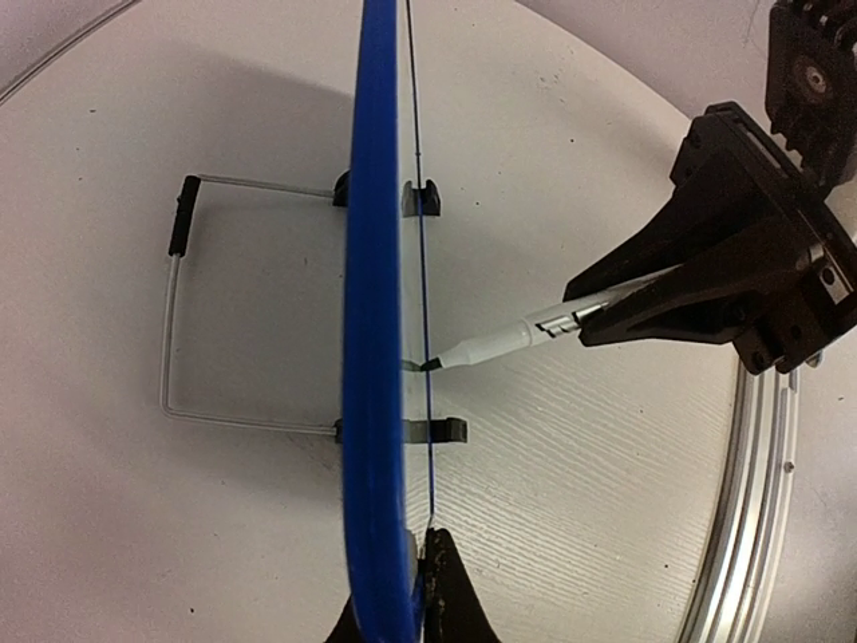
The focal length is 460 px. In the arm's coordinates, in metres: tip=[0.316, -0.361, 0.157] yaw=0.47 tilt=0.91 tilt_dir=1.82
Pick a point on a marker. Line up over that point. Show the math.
Marker: at (555, 322)
Going straight down, the gripper lands at: (340, 523)
Offset right in the image: about 0.047 m
Offset up in the image: about 0.064 m
Image right, in the arm's axes = (cos(yaw), sin(yaw)) = (cos(0.47), sin(0.47)) = (0.892, 0.453)
Image up, in the arm's axes = (-sin(yaw), cos(yaw)) = (-0.453, 0.892)
Move = offset right * image right + offset up * image up = 0.047 * (0.892, 0.453) + 0.064 * (-0.453, 0.892) = (0.013, 0.078) m
Goal = tip + move = (0.316, -0.361) + (0.013, 0.078) = (0.329, -0.283) m
Distance to move = sqrt(0.013^2 + 0.078^2) = 0.079 m
Already lined up (within 0.02 m)? 0.079 >= 0.02, so no
